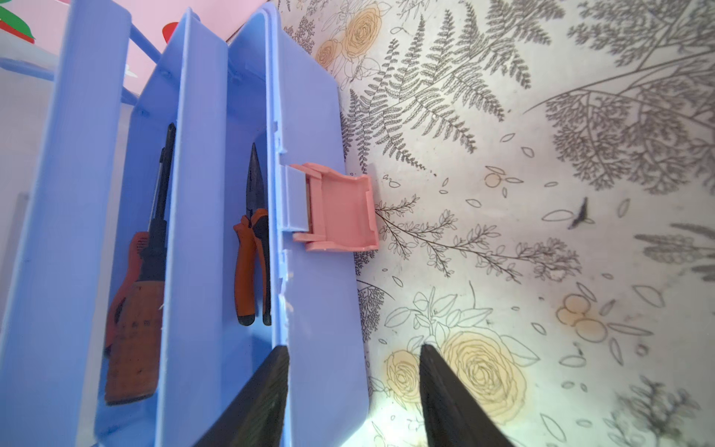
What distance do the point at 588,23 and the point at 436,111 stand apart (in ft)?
0.242

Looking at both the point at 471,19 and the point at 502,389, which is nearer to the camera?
the point at 502,389

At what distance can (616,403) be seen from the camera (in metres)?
0.096

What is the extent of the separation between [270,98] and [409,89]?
0.307 feet

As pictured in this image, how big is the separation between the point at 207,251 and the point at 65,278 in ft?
0.189

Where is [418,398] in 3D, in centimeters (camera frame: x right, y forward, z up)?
(3.7, 14.2, -9.6)

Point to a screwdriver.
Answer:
(143, 290)

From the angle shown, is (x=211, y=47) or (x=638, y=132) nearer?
(x=638, y=132)

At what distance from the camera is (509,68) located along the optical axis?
0.441 feet

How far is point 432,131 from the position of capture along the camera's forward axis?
0.158m

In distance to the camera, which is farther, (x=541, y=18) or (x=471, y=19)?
(x=471, y=19)

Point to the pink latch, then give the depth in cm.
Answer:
(340, 208), 15.1 cm

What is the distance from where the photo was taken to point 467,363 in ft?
0.424

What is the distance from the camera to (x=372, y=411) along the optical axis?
0.519 ft

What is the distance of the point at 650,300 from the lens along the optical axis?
9.4 cm

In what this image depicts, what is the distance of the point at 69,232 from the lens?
0.118 meters

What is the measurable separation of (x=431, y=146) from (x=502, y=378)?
0.121 meters

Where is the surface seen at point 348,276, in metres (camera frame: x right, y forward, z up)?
(-0.003, 0.161, -0.035)

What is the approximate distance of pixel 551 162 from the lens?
11.8 cm
